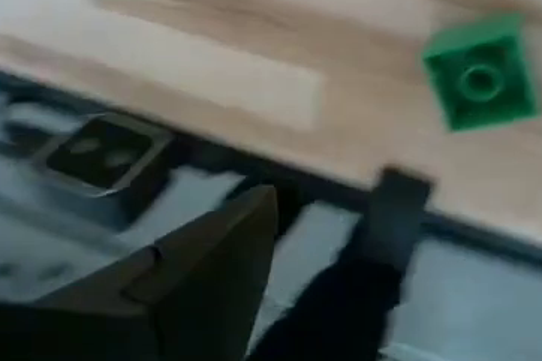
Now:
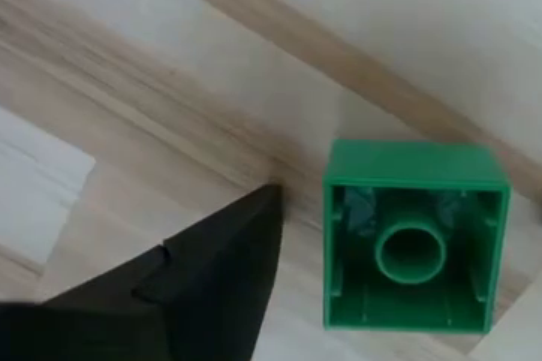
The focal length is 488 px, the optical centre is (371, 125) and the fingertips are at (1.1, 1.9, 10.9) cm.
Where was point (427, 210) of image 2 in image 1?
[487, 56]
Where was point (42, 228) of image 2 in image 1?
[304, 112]
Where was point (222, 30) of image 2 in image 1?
out of view
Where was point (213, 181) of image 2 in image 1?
[382, 70]
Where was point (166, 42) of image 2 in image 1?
[341, 4]
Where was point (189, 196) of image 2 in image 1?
[373, 81]
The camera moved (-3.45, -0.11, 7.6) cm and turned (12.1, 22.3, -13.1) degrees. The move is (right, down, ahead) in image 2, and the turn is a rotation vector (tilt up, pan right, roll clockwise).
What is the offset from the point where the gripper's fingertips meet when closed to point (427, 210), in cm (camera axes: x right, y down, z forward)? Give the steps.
Match in image 1: (487, 56)
Lens distortion: small
Without the rotation = (487, 56) rotated by (-12.1, -22.3, 13.1) degrees = (296, 166)
Shift in x = 296 − 427 = -131 px
Pixels from centre = 296 − 371 = -75 px
Depth = (focal length × move right − pixels from centre × move ahead) / shift = (488 × (-3.45) − (-75) × 7.6) / (-131) = (-1683.6 − (-570)) / (-131) = -1113.6 / (-131) = 8.5 cm
Right of the camera = (x − centre x) × depth / focal length = (427 − 371) × 8.5 / 488 = 1.0 cm
Down from the camera = (y − centre y) × depth / focal length = (210 − 125) × 8.5 / 488 = 1.5 cm
Offset = (right, down, depth) − fingertips = (1.0, 1.5, 8.5) − (1.1, 1.9, 10.9) = (-0.1, -0.4, -2.4) cm
Between the fingers? maybe
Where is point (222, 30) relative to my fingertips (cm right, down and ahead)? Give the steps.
Match in image 1: out of view, so can't triangulate
Depth by eye ≈ 9.6 cm
Right of the camera = (x − centre x) × depth / focal length = (222 − 371) × 9.6 / 488 = -2.9 cm
Down from the camera = (y − centre y) × depth / focal length = (30 − 125) × 9.6 / 488 = -1.9 cm
Offset = (right, down, depth) − fingertips = (-2.9, -1.9, 9.6) − (1.1, 1.9, 10.9) = (-4.0, -3.8, -1.3) cm
Between the fingers? no
